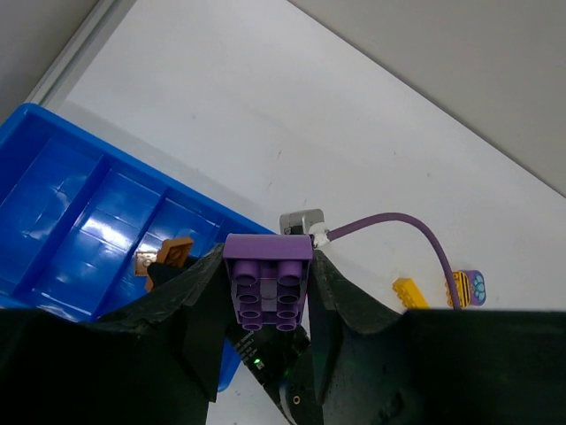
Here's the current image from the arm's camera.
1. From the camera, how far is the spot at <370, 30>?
Around 60.4 cm
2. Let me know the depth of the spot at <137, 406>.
Around 6.2 cm
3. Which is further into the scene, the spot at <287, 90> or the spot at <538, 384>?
The spot at <287, 90>
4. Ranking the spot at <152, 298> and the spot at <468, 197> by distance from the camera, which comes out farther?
The spot at <468, 197>
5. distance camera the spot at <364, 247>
Around 58.6 cm
